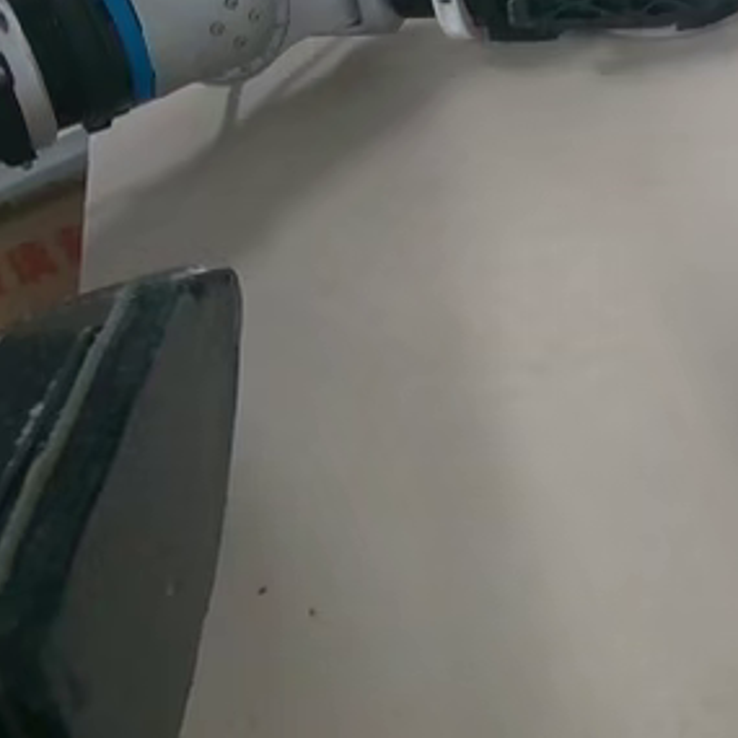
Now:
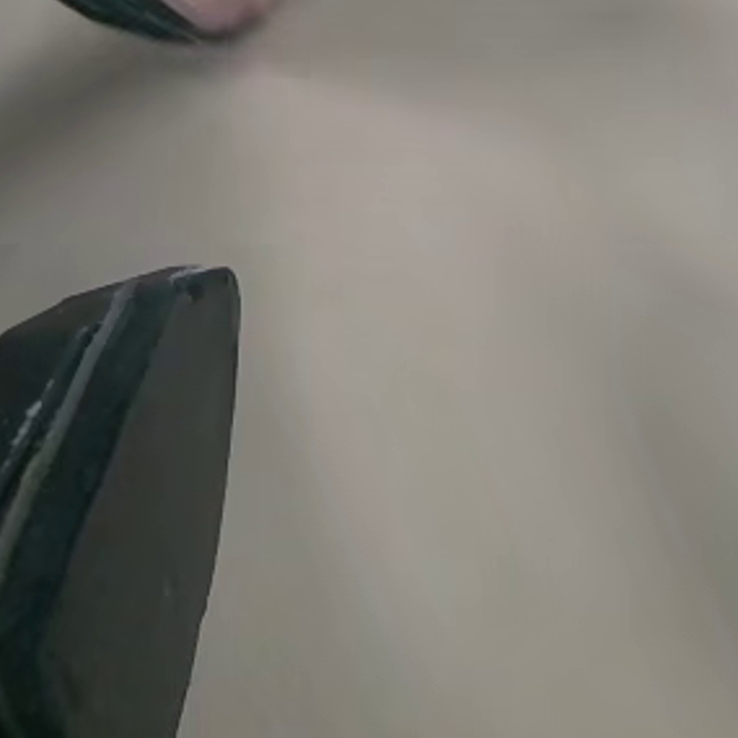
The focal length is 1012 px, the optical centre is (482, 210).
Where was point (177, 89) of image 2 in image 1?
[400, 148]
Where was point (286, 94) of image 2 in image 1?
[508, 165]
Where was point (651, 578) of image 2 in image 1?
out of view
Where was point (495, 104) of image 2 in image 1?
[723, 199]
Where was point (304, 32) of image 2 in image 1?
[527, 103]
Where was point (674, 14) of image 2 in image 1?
out of view
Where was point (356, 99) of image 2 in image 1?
[579, 178]
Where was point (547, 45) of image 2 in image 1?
out of view
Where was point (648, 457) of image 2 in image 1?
out of view
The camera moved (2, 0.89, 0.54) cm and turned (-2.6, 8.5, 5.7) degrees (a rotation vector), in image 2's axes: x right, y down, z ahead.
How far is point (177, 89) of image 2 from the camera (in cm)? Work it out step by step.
Match in image 1: (400, 148)
Lens distortion: small
Corrected for the turn = (400, 148) rotated by (2.6, -8.5, -5.7) degrees = (237, 116)
Shift in x = 237 − 177 = 60 px
Pixels from centre = 237 − 482 = -245 px
Depth = (focal length × move right − pixels from centre × move ahead) / shift = (1012 × 2 − (-245) × 0.54) / 60 = (2024 − (-132.3)) / 60 = 2156.3 / 60 = 35.9 cm
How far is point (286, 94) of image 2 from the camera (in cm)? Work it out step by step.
Match in image 1: (508, 165)
Lens distortion: small
Corrected for the turn = (508, 165) rotated by (2.6, -8.5, -5.7) degrees = (350, 123)
Shift in x = 350 − 286 = 64 px
Pixels from centre = 350 − 482 = -132 px
Depth = (focal length × move right − pixels from centre × move ahead) / shift = (1012 × 2 − (-132) × 0.54) / 64 = (2024 − (-71.28)) / 64 = 2095.28 / 64 = 32.7 cm
